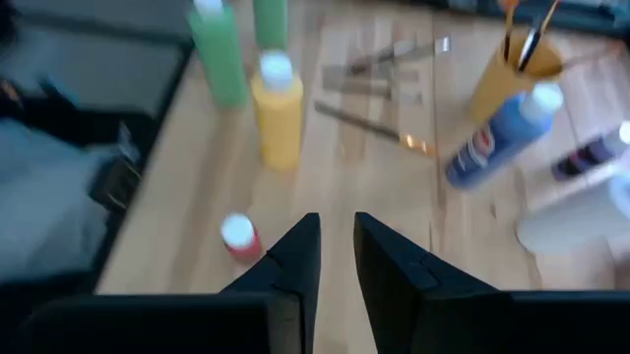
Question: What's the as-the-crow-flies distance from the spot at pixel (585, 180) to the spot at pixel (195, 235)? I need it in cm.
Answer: 52.1 centimeters

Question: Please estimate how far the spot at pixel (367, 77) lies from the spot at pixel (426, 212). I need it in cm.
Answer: 22.5 centimeters

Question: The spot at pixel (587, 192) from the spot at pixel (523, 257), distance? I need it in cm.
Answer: 11.7 centimeters

